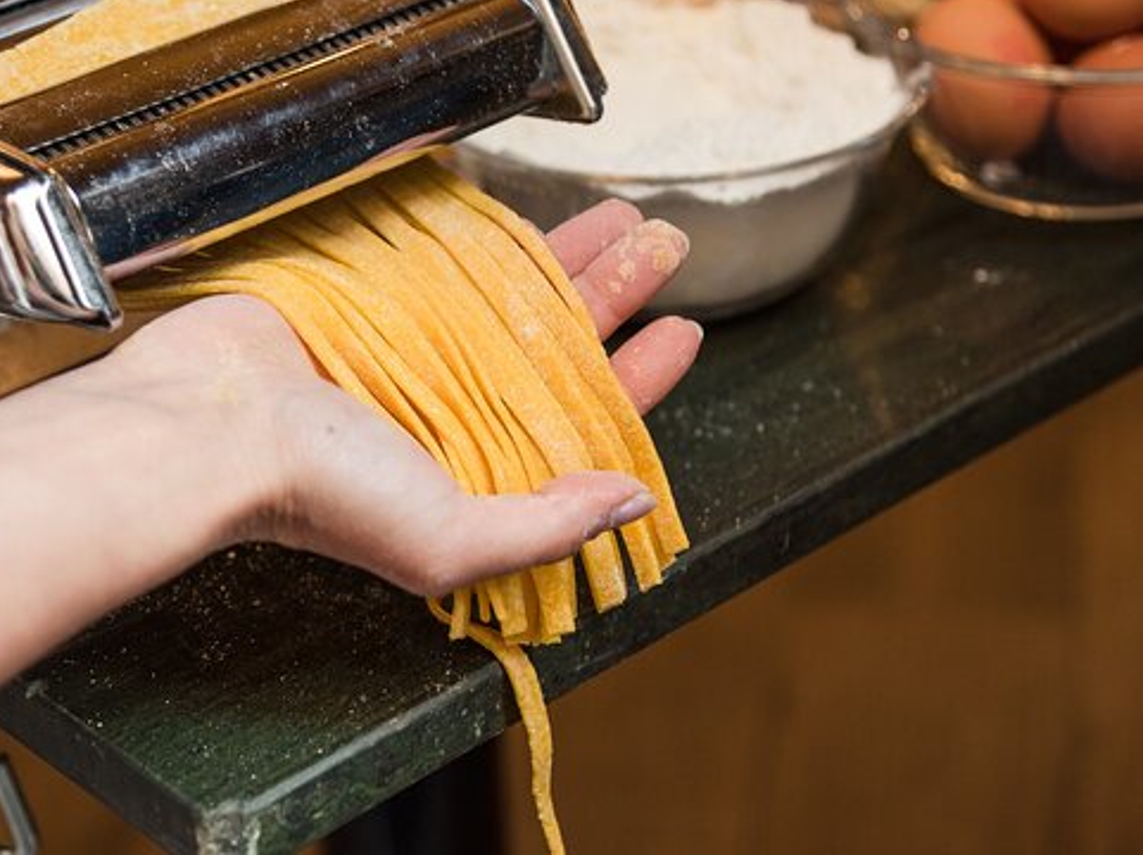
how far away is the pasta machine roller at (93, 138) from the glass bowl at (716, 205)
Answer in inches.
7.6 inches.
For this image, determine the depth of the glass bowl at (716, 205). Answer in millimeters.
903 millimeters.
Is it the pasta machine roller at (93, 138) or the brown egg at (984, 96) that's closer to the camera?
The pasta machine roller.
